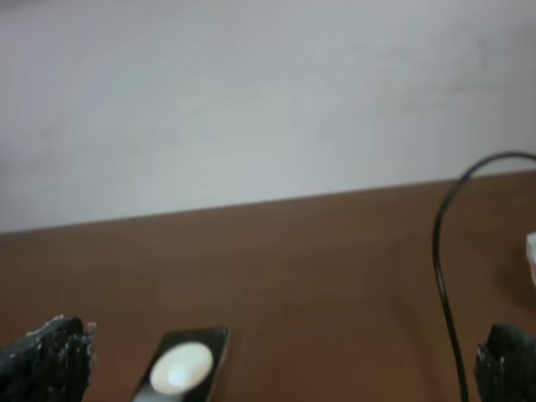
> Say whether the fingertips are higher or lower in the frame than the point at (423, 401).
Higher
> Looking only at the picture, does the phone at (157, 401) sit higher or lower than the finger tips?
Lower
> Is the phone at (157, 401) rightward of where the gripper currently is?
No
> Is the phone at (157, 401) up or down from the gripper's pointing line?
Down
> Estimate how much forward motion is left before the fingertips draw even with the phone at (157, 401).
Approximately 16cm
